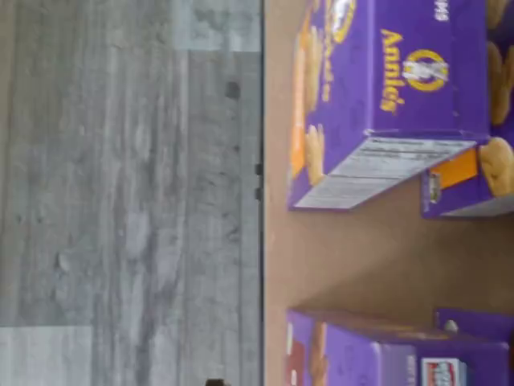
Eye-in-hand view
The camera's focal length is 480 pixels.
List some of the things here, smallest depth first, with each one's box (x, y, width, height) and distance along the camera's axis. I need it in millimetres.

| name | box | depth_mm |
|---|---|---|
| purple cracker box | [288, 0, 201, 210] | 175 |
| purple cracker box | [285, 310, 223, 76] | 203 |
| purple cracker box | [435, 308, 79, 78] | 291 |
| purple cracker box | [422, 2, 92, 216] | 297 |

